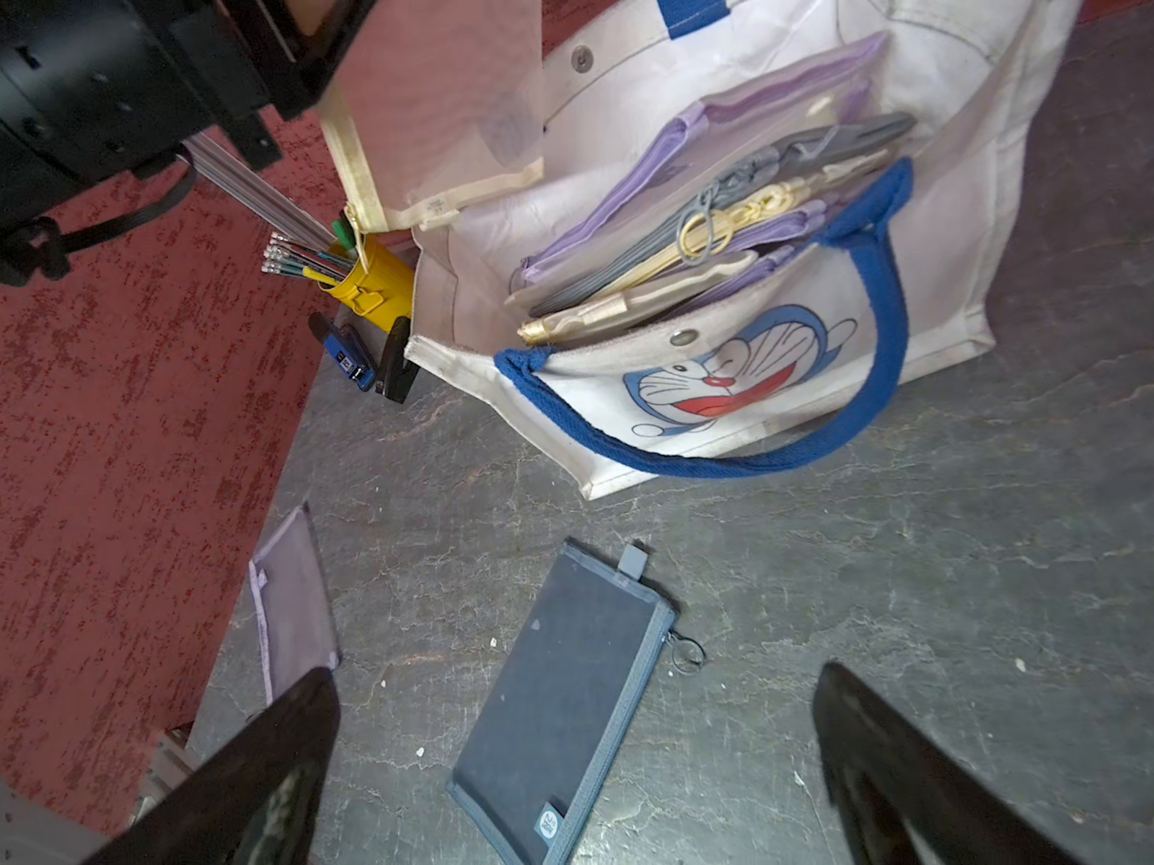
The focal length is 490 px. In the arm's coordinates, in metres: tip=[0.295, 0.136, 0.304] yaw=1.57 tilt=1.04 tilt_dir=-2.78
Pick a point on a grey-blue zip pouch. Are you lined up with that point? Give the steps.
Grey-blue zip pouch: pixel (557, 697)
Going straight down, the gripper lands at: (798, 698)
Gap right in the image ≈ -0.185 m
Gap up in the image ≈ -0.001 m
Image right, in the arm's axes = (cos(yaw), sin(yaw)) = (cos(1.57), sin(1.57)) = (0.001, 1.000)
Image up, in the arm's axes = (-sin(yaw), cos(yaw)) = (-1.000, 0.001)
Move = gap right × image right + gap up × image up = -0.185 × (0.001, 1.000) + (-0.001) × (-1.000, 0.001) = (0.001, -0.185) m
Target = tip + move = (0.295, 0.136) + (0.001, -0.185) = (0.296, -0.049) m
Distance to move = √(0.001² + (-0.185)²) = 0.185 m
Lined up (within 0.02 m)? 0.185 ≥ 0.02, so no
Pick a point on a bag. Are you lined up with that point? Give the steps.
Bag: pixel (954, 225)
Going straight down, the gripper lands at: (798, 698)
Gap right in the image ≈ 0.130 m
Gap up in the image ≈ 0.197 m
Image right, in the arm's axes = (cos(yaw), sin(yaw)) = (cos(1.57), sin(1.57)) = (0.001, 1.000)
Image up, in the arm's axes = (-sin(yaw), cos(yaw)) = (-1.000, 0.001)
Move = gap right × image right + gap up × image up = 0.130 × (0.001, 1.000) + 0.197 × (-1.000, 0.001) = (-0.197, 0.130) m
Target = tip + move = (0.295, 0.136) + (-0.197, 0.130) = (0.098, 0.266) m
Distance to move = √((-0.197)² + 0.130²) = 0.236 m
Lined up (within 0.02 m)? 0.236 ≥ 0.02, so no
